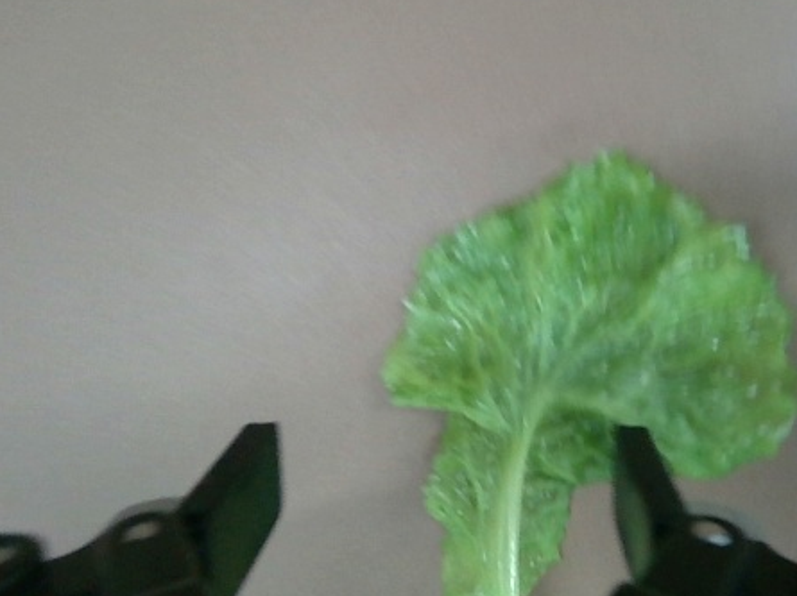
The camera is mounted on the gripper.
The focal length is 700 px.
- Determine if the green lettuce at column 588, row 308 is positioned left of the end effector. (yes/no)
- no
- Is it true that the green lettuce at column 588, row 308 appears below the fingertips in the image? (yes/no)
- No.
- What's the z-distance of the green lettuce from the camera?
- The green lettuce sits about 9.2 inches away.
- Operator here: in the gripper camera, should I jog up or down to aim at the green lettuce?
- That's a move up.
